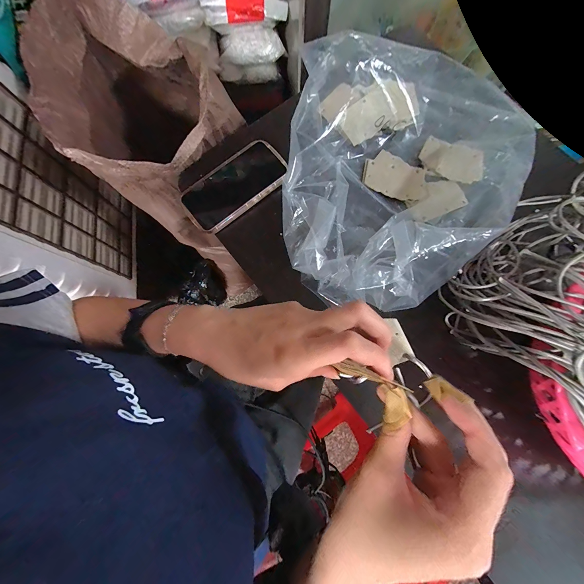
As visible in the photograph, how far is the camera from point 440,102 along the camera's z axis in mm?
380

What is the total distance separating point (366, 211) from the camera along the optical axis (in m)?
0.360

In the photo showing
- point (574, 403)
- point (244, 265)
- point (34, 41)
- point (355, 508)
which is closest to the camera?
point (355, 508)

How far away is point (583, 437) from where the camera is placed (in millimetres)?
212

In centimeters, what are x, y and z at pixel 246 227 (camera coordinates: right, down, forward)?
(-6.8, -9.6, 36.8)

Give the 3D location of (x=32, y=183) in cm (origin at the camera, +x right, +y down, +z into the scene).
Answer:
(-49.9, -20.8, 47.9)

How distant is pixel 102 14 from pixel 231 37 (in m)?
0.311

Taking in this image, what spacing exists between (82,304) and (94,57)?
545 mm

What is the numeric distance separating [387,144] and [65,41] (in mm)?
607

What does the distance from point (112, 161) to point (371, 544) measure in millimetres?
492

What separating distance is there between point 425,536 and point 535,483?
0.303m

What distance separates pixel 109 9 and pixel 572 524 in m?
1.020

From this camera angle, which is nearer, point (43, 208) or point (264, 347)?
point (264, 347)

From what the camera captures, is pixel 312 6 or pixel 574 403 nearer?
pixel 574 403

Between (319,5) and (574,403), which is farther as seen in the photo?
(319,5)

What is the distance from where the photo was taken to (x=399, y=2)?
2.838 feet

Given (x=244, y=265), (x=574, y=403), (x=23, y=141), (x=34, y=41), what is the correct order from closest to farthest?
(x=574, y=403)
(x=244, y=265)
(x=34, y=41)
(x=23, y=141)

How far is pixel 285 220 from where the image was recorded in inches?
13.43

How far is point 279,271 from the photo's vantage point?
359 millimetres

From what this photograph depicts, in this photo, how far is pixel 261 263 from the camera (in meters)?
0.360

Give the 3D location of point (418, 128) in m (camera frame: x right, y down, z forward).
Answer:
(0.192, -0.248, 0.378)

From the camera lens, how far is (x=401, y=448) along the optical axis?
0.156m

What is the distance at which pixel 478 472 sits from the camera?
0.419 feet
